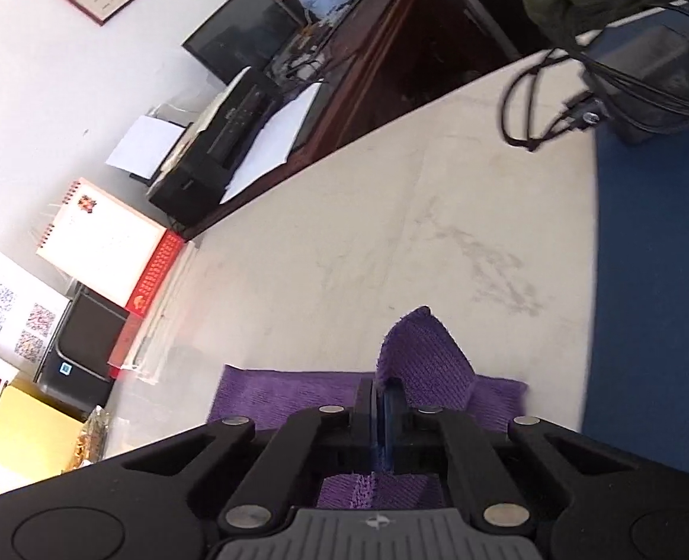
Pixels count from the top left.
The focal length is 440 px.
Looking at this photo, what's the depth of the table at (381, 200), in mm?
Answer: 381
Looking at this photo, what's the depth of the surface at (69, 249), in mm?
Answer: 696
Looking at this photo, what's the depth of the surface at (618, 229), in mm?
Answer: 188
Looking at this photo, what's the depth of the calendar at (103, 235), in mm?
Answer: 724
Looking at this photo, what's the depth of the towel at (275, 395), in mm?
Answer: 337
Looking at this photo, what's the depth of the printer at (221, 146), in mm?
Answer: 970
